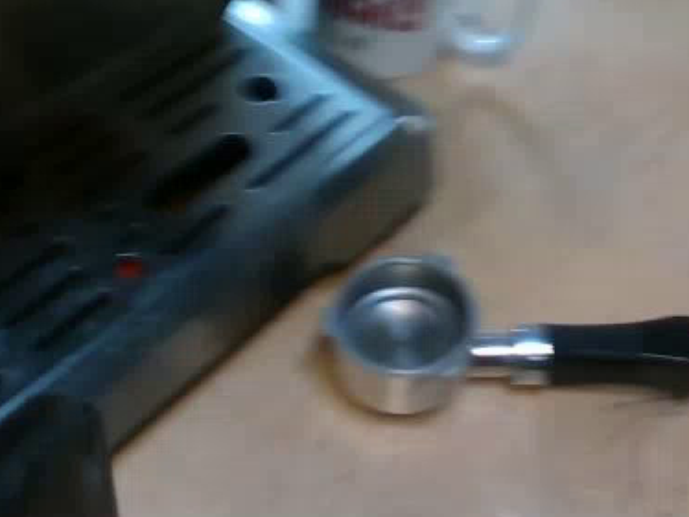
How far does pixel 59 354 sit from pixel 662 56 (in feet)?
1.331

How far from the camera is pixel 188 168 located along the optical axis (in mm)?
470

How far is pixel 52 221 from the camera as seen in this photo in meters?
0.443

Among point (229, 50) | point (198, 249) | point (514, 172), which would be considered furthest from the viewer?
point (514, 172)

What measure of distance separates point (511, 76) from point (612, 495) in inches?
10.44

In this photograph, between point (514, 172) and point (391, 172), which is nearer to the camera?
point (391, 172)

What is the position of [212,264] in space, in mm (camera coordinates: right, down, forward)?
(-51, 2, 435)

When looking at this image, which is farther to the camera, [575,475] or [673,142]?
[673,142]

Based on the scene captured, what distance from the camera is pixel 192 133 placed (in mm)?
483

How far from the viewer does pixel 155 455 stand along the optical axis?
0.442m

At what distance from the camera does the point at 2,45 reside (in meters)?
0.451

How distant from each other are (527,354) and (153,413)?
0.151 m

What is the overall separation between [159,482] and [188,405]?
0.036m

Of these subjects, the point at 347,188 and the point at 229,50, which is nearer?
the point at 347,188

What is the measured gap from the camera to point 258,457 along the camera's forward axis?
44.4cm

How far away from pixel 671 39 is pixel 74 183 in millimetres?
378

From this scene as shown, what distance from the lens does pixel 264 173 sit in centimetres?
46.8

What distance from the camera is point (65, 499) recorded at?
109 millimetres

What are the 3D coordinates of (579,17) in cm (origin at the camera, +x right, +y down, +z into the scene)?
(14.2, -14.7, 66.6)

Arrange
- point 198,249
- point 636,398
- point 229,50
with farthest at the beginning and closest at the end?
point 229,50 > point 636,398 > point 198,249

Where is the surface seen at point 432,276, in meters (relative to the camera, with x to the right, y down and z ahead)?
(0.036, 0.008, 0.462)

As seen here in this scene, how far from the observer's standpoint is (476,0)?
669 millimetres

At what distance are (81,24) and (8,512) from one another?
1.342 feet
